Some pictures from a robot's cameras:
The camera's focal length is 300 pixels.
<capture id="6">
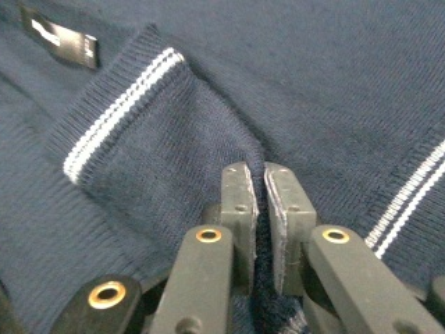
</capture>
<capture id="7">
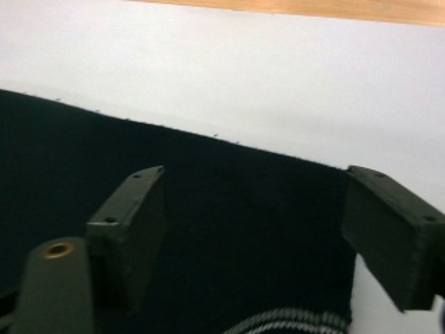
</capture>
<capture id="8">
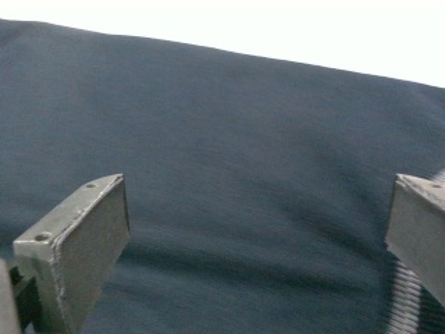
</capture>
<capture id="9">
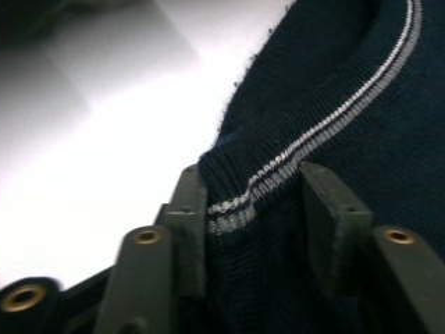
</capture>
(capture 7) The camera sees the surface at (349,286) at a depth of 13.9 centimeters.
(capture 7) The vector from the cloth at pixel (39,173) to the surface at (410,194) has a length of 21.2 centimeters.
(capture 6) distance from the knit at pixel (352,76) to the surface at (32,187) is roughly 16.9 centimeters
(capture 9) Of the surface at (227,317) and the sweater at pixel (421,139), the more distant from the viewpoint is the sweater at pixel (421,139).
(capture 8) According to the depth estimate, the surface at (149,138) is 21.9 centimeters from the camera.
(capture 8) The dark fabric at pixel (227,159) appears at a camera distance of 20.0 centimeters.
